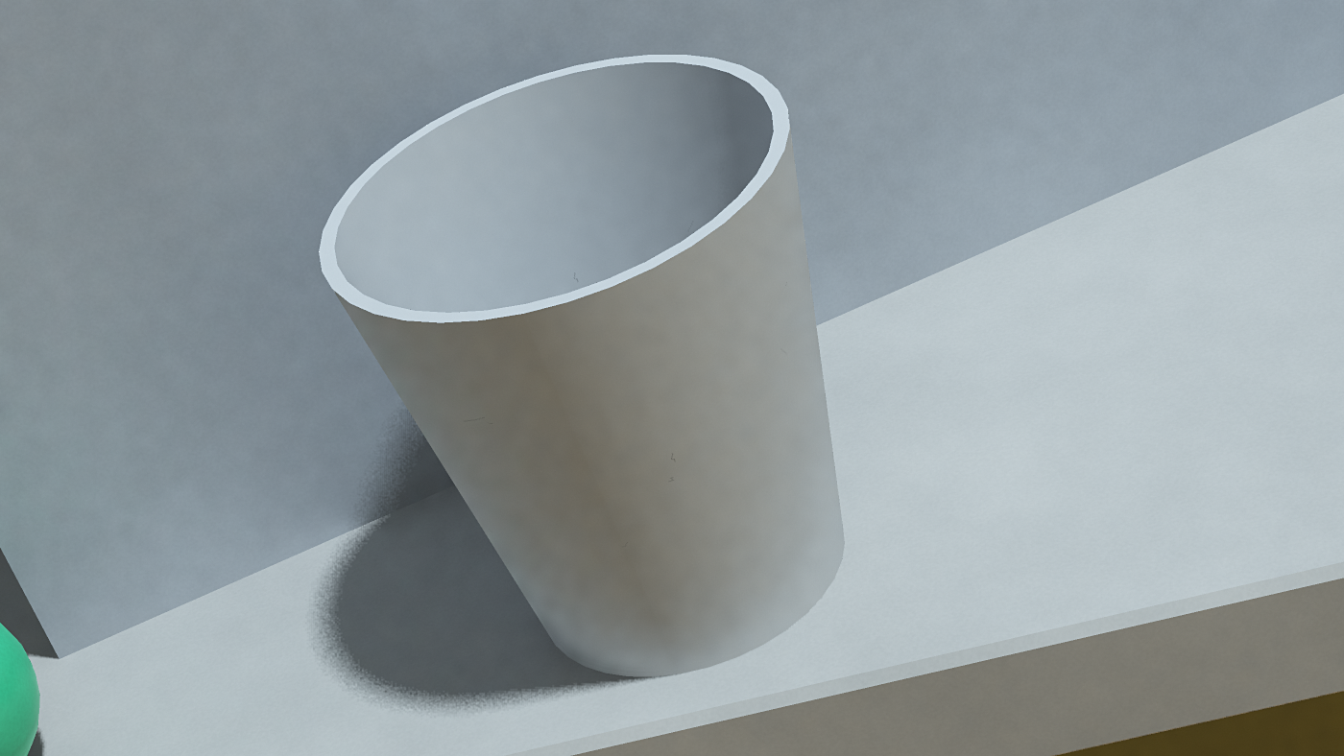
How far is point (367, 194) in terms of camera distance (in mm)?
517

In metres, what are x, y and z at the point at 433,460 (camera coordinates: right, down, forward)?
(-0.052, 0.018, 0.592)

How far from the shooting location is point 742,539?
50.3cm

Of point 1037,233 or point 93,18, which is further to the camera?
point 1037,233

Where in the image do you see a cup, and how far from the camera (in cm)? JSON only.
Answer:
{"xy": [627, 383], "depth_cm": 47.2}

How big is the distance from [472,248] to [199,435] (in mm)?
78

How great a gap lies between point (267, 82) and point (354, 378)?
0.230 ft

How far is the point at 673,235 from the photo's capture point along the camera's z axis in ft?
1.778

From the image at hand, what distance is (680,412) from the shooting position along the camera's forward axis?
0.479m

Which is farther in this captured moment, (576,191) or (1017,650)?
(576,191)

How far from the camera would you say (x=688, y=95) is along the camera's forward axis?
523mm

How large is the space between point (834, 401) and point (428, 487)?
91 mm

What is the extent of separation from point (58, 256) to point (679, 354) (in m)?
0.144

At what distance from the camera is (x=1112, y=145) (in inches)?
24.05

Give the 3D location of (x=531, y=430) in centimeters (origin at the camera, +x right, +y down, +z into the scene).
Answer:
(-2.5, 0.9, 47.8)

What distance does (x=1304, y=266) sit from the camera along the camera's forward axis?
0.572m

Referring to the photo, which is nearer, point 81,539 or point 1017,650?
point 1017,650

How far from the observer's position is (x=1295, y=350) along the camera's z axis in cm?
54.8
